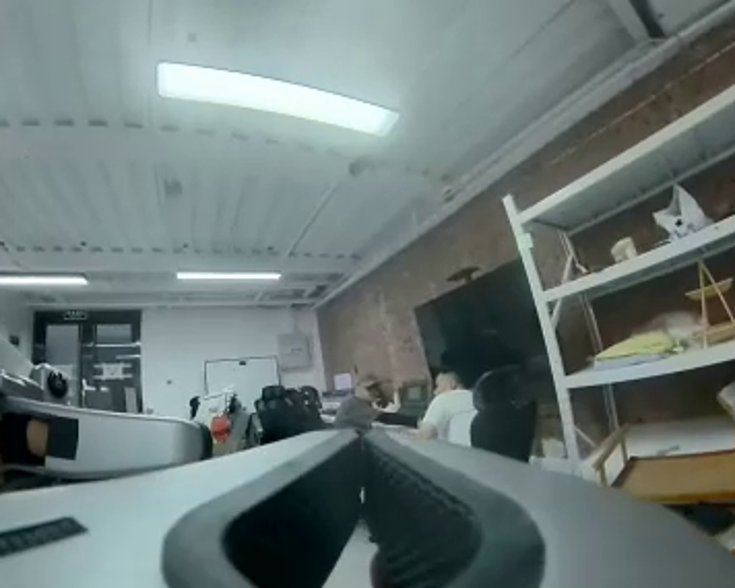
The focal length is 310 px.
**Question:** How far is the spot at 288,201 from where the picture was taken (cm)? Spell it out.
**Answer:** Two hundred sixty-eight centimetres.

**Question:** Is the spot at 141,318 more remote from the camera than the spot at 302,102?
**Answer:** Yes.

**Question:** For this photo, is the spot at 137,333 or the spot at 186,126 closer to the camera?
**Answer:** The spot at 186,126.

**Question:** i need the depth for the spot at 219,36
Measure in cm. Spell it out.
**Answer:** One hundred thirteen centimetres.

**Question:** Tell me how far into the scene the spot at 583,52 sits, measured from the camera. Measure in cm. Spell it out.
**Answer:** One hundred forty-two centimetres.

